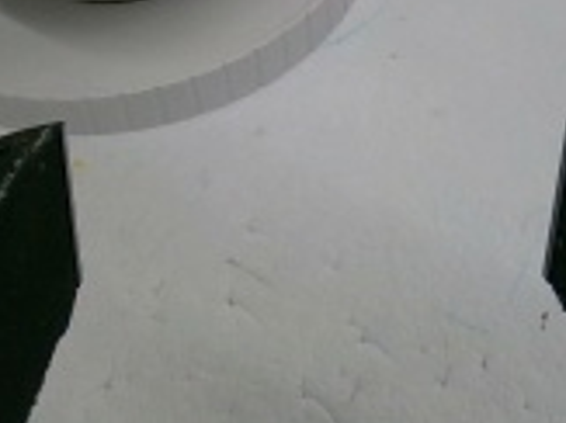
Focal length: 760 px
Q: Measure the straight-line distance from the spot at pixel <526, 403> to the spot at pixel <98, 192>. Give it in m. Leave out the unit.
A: 0.121
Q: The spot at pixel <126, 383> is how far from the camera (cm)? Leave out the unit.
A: 17.6
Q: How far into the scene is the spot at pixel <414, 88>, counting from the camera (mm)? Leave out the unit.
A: 221
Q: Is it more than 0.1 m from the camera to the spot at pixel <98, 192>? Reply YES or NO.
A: YES.
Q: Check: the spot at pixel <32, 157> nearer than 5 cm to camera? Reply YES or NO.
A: NO.
